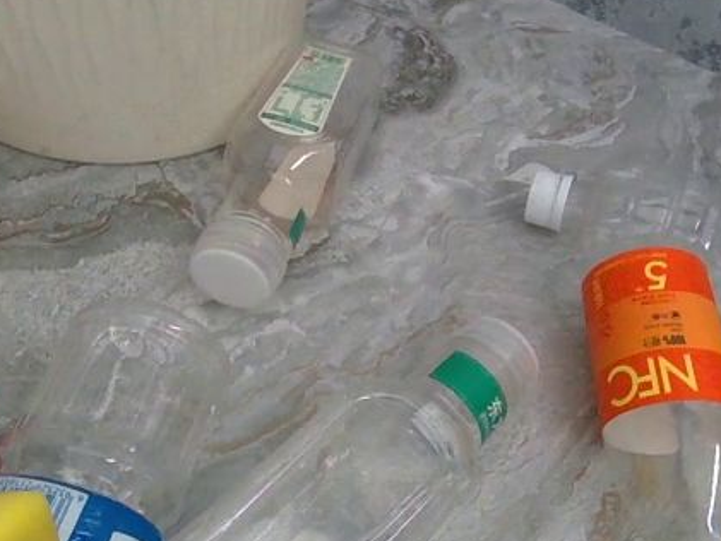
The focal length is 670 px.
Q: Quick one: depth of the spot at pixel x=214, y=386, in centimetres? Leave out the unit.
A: 25.2
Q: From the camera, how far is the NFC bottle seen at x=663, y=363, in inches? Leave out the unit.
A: 10.5
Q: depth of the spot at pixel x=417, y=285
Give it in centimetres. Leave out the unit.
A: 34.8
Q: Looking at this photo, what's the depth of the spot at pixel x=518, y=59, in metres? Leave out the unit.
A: 0.507
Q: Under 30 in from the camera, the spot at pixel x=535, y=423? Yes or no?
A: yes
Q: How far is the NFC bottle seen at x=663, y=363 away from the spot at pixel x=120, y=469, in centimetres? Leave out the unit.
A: 20.6
